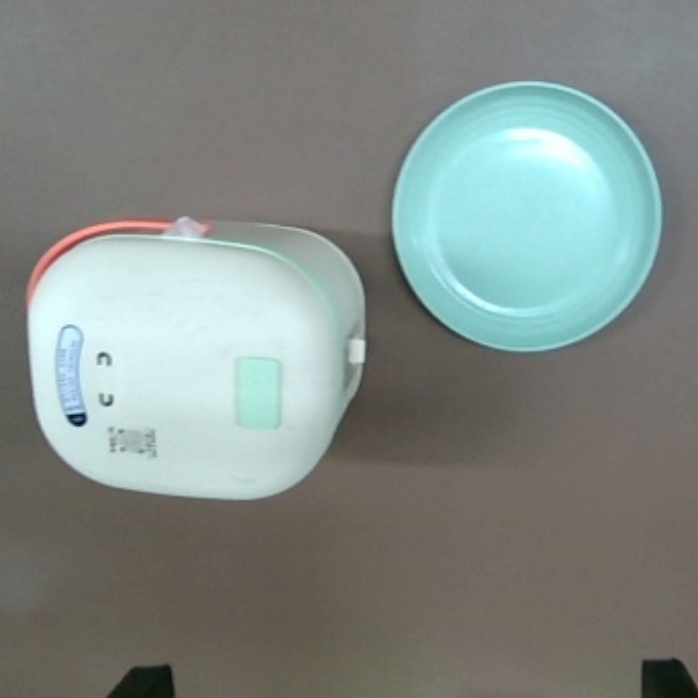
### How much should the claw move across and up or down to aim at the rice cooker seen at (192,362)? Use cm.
15.3 cm to the left and 2.6 cm up, roughly.

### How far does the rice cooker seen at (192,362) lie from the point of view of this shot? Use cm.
Depth: 46.4 cm.

